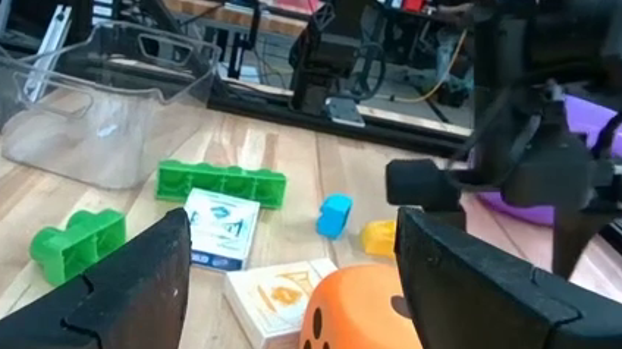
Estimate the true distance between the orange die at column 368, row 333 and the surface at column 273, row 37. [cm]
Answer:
152.0 cm
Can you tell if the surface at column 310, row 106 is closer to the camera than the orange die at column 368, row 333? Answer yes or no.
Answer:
No
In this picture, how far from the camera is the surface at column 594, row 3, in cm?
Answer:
27.6 cm
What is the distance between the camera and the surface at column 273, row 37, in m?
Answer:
1.648 m
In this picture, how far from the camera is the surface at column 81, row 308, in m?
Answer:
0.061 m
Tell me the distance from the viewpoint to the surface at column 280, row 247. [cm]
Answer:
42.9 cm
